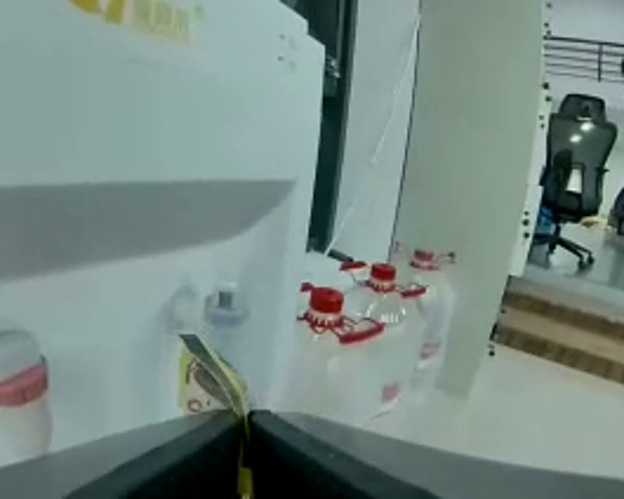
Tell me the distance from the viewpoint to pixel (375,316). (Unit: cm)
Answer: I'd say 86.9 centimeters.
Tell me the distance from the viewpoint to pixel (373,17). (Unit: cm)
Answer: I'd say 128.0 centimeters.
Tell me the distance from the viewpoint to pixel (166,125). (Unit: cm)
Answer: I'd say 13.6 centimeters.
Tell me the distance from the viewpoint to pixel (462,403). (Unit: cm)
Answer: I'd say 132.9 centimeters.
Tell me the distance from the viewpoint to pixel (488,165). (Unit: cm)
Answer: I'd say 118.7 centimeters.
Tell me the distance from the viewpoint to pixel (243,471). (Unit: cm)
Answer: I'd say 9.8 centimeters.
